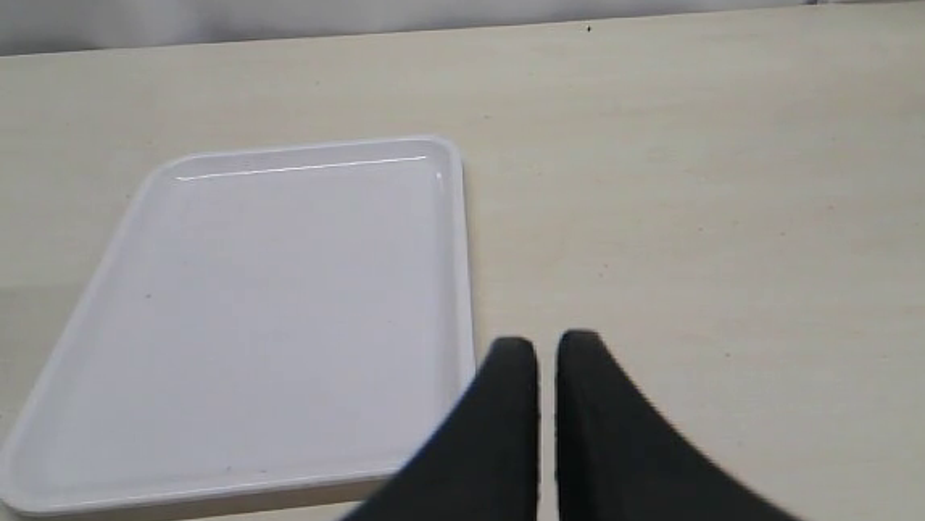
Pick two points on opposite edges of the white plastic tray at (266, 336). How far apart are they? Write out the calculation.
Physical size ≈ 19.6 cm
Edge pixels: (59, 340), (469, 306)
Size in the image = √((469 - 59)² + (340 - 306)²) = 411 px
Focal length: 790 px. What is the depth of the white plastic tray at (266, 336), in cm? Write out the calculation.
Distance from the camera = focal length · physical size / size in the image = 790 · 19.6 / 411 = 37.7 cm
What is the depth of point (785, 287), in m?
0.401
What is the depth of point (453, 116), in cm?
56.2
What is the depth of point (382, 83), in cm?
61.0
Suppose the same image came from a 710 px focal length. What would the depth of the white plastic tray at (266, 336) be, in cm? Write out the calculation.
Distance from the camera = focal length · physical size / size in the image = 710 · 19.6 / 411 = 33.9 cm
